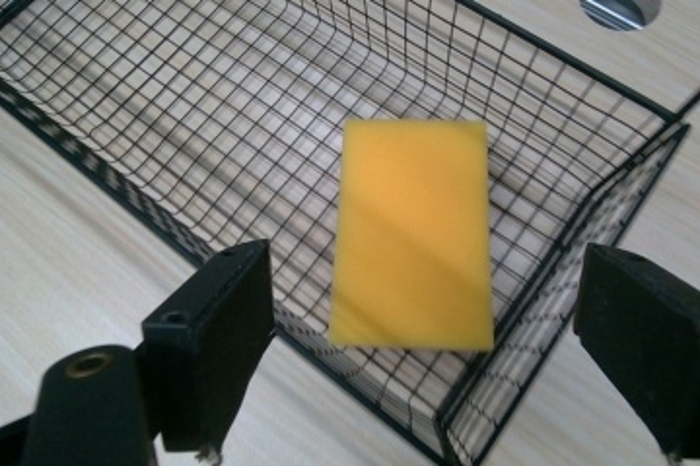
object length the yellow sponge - 104 mm
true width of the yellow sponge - 66 mm
